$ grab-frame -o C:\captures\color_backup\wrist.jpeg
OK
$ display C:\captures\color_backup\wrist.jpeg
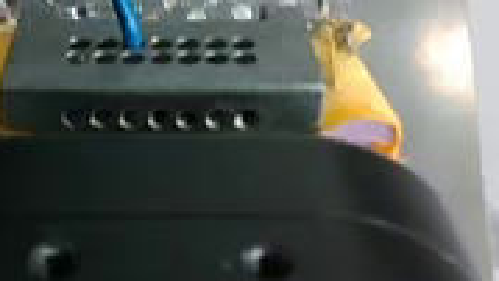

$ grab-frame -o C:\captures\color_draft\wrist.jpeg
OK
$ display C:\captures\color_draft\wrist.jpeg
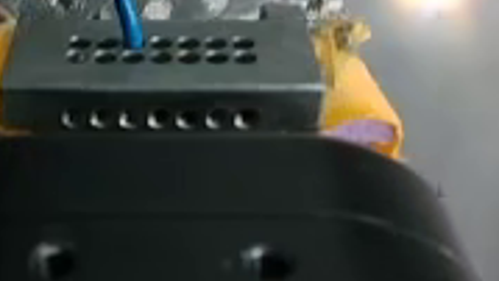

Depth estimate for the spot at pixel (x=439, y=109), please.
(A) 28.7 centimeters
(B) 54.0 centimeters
A
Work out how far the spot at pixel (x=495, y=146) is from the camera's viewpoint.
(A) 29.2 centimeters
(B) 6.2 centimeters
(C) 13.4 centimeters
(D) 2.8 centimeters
A
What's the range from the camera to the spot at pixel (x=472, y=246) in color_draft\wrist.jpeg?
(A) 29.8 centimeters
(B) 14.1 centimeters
A
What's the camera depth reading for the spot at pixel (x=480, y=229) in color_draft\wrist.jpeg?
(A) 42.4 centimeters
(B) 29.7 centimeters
B
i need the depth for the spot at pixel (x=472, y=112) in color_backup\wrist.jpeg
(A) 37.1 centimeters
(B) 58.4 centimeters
A
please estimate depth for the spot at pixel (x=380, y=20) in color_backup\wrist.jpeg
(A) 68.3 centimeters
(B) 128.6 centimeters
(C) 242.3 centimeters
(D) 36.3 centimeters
D
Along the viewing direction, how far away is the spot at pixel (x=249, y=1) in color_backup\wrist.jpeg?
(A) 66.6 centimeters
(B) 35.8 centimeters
B
